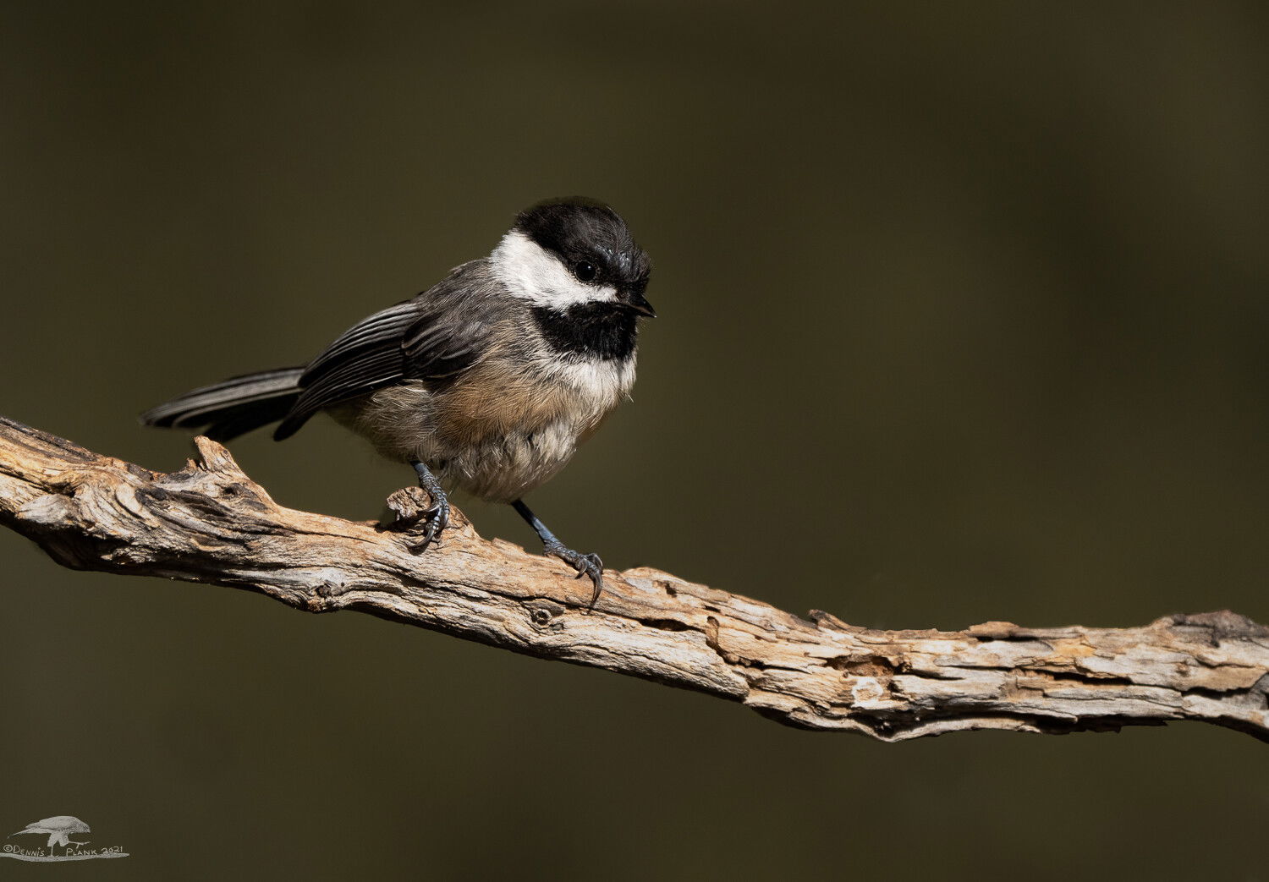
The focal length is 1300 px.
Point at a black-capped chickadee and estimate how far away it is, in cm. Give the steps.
Location: (472, 367)
Edges: (149, 424), (651, 306)
Size in pixels = √((651 − 149)² + (424 − 306)²) = 516 px
Actual size ≈ 11.3 cm
Depth = focal length × actual size ÷ size in pixels = 1300 × 11.3 ÷ 516 = 28.5 cm
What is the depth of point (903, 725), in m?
0.25
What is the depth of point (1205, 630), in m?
0.25
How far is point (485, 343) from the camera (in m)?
0.28
